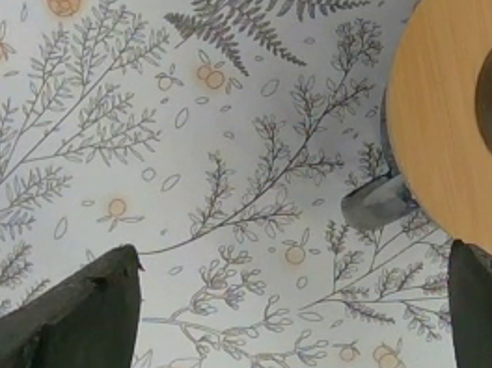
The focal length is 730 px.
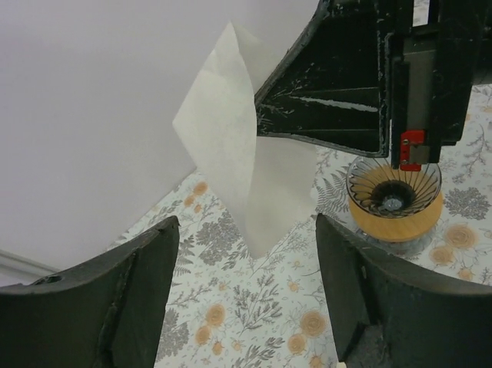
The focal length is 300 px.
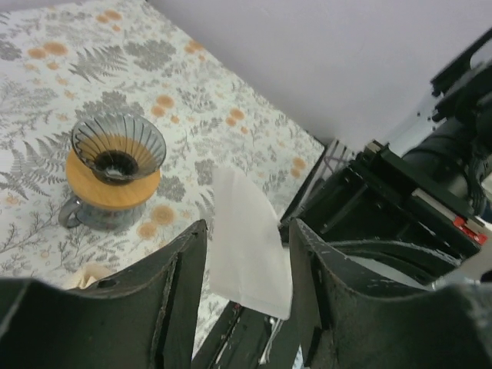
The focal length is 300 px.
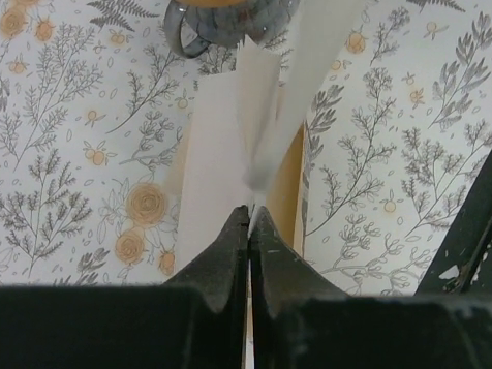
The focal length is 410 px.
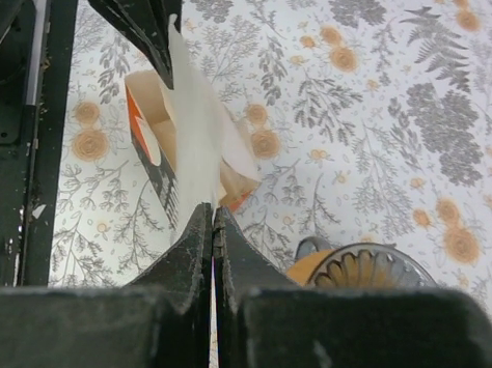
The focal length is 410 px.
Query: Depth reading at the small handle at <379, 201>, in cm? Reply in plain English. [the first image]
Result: It's 29.7 centimetres away.
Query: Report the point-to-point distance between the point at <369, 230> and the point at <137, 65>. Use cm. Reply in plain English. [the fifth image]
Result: Roughly 34.1 centimetres in a straight line.
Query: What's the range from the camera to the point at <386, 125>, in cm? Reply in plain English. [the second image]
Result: Depth: 12.1 centimetres.
